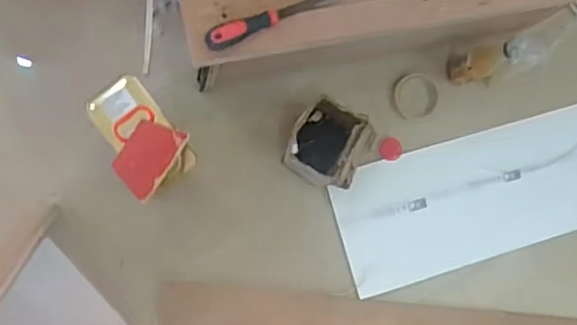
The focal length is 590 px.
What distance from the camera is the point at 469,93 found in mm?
1206

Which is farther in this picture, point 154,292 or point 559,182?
point 559,182

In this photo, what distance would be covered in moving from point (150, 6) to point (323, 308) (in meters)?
0.639

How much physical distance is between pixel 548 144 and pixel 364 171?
38.6 cm

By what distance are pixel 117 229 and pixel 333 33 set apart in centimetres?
52.1

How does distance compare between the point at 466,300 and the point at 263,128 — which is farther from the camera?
the point at 466,300

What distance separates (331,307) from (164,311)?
0.315 m

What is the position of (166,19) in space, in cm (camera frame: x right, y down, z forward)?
(-22.4, -25.4, 108.8)

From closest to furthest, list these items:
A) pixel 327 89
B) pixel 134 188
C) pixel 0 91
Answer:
pixel 134 188 → pixel 0 91 → pixel 327 89

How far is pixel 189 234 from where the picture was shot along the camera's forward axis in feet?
3.526

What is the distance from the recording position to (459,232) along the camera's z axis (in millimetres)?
1181

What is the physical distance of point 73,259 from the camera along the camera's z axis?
1028 mm

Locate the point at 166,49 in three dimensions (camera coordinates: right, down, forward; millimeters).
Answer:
(-225, -201, 1086)

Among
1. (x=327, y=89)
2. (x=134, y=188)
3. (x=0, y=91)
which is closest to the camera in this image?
(x=134, y=188)

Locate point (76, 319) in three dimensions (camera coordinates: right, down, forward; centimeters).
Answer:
(-36.0, 26.6, 94.6)

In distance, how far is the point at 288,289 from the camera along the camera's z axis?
1086mm

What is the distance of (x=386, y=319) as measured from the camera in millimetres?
1124

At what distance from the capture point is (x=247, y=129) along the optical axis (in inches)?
42.76

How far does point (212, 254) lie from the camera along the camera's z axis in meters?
1.078

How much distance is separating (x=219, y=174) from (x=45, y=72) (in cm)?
35.2

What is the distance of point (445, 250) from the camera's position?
1.170 m

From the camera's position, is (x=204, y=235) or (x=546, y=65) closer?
(x=204, y=235)

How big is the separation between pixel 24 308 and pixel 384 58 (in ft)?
2.518
